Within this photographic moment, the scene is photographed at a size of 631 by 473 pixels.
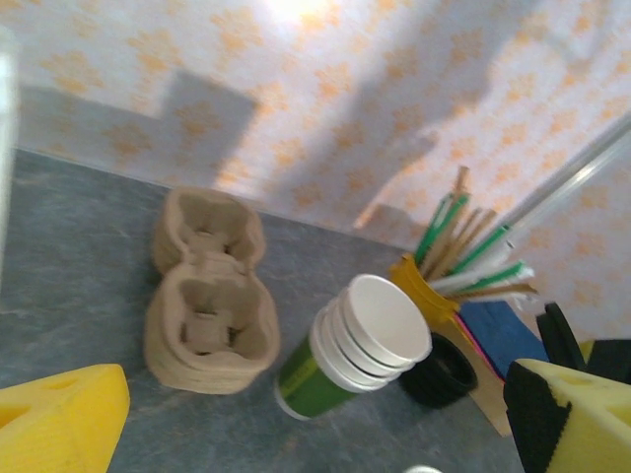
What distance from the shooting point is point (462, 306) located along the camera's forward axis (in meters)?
0.61

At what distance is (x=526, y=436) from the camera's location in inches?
3.32

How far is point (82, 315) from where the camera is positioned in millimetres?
360

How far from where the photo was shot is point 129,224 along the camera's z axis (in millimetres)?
461

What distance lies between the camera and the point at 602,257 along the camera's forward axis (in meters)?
0.72

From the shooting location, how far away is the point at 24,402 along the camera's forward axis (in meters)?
0.07

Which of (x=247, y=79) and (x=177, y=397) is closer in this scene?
(x=177, y=397)

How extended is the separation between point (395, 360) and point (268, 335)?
11.5cm

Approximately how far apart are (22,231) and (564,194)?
0.91 meters

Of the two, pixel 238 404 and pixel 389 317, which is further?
pixel 238 404

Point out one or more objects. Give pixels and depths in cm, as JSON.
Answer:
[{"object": "pulp carrier", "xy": [207, 296], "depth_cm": 37.1}]

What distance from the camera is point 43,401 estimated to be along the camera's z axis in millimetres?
72

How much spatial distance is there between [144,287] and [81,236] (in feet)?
0.28

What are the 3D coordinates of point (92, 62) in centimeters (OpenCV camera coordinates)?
(-24.3, -19.5, 42.7)

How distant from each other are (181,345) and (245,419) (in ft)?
0.42

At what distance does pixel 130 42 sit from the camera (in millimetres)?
423

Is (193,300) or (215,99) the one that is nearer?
(193,300)

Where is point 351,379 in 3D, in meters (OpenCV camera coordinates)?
(0.035, 0.124, 0.336)
